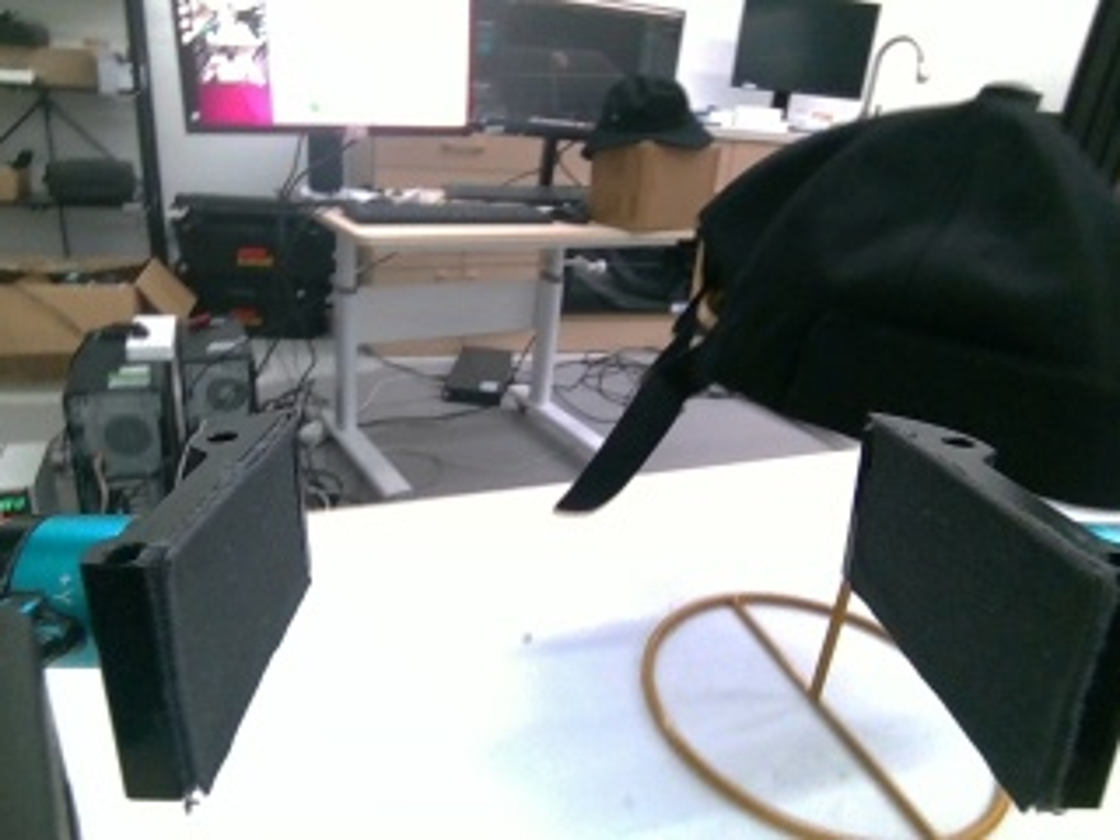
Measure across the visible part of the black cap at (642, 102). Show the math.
Real size: about 13.4 cm
Edges: (641, 74), (645, 137)
Size in pixels = sqrt((645 - 641)^2 + (137 - 74)^2) = 63 px
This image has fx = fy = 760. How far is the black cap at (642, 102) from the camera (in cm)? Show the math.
Depth = focal length * real size / size in pixels = 760 * 13.4 / 63 = 161.7 cm
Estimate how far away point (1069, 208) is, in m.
0.215
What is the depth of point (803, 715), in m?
0.342
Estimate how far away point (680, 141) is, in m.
1.608
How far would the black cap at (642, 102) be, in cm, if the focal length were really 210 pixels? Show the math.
Depth = focal length * real size / size in pixels = 210 * 13.4 / 63 = 44.7 cm
